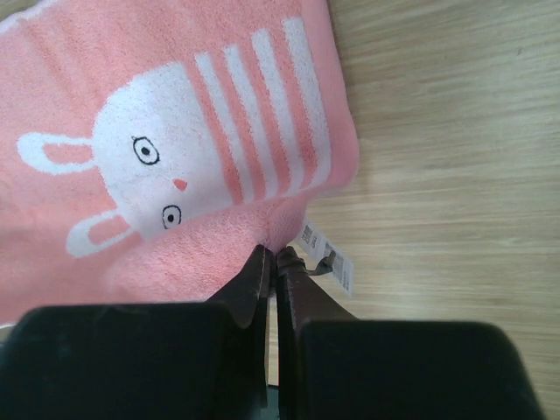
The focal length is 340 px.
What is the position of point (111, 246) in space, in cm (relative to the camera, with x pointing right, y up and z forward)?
(-14.4, -3.1, 28.9)

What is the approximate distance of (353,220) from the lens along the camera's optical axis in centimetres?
21.3

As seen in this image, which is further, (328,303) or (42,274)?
(42,274)

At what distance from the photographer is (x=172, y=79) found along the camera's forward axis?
0.647 feet

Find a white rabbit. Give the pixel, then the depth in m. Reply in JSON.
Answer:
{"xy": [144, 166], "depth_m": 0.238}

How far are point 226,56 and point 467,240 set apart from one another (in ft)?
0.56

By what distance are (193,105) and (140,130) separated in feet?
0.15

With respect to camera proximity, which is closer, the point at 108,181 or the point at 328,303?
the point at 328,303

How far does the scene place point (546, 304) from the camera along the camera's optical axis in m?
0.20

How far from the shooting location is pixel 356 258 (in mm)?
227

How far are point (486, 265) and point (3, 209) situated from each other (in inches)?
15.47

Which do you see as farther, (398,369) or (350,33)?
(350,33)

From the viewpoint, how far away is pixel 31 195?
0.29 m

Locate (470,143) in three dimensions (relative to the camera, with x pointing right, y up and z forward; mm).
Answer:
(94, 33, 168)

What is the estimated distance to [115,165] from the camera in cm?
24.6

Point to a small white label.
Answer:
[342,271]

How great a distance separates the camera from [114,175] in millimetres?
252

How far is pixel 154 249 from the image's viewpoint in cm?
18.5
